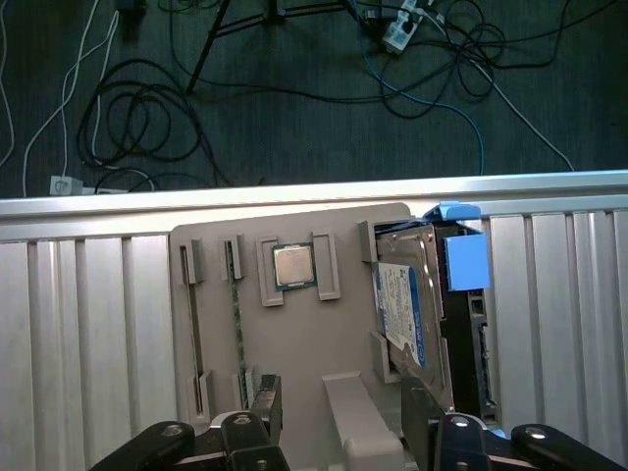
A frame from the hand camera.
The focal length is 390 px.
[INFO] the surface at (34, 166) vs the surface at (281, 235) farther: the surface at (34, 166)
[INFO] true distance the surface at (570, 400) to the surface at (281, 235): 30.4 cm
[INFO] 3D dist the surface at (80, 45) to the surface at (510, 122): 136.5 cm
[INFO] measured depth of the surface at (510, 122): 122.9 cm
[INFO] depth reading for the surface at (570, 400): 35.1 cm
